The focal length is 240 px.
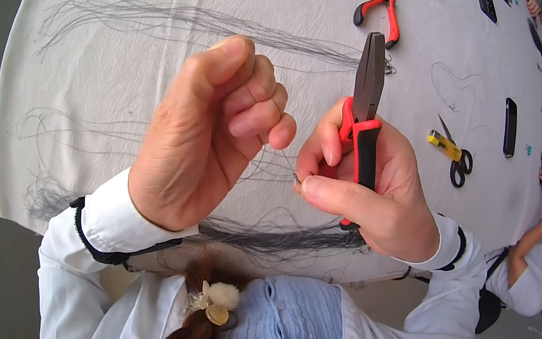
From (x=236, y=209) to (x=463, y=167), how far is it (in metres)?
0.384

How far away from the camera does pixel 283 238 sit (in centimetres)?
28.8

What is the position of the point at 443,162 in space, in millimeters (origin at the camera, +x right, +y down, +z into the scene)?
(281, -5, 324)

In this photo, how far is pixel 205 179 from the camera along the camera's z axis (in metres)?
0.129

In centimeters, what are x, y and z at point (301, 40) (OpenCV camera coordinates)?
(3.7, -14.8, 25.1)

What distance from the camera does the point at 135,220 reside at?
11.9cm

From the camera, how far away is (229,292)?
19.0cm

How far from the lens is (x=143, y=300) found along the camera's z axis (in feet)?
0.634

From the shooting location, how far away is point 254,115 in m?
0.117

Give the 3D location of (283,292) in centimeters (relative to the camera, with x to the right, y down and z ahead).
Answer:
(1.4, 12.7, 22.7)

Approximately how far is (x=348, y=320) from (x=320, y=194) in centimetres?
16.3

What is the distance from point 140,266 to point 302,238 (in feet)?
0.705

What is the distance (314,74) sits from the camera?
0.857ft

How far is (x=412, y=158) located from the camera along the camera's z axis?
0.126m

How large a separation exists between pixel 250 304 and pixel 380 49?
0.757 ft

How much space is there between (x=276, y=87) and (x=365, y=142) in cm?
5.6

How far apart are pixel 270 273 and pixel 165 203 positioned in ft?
0.722

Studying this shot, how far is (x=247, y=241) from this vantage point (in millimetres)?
280
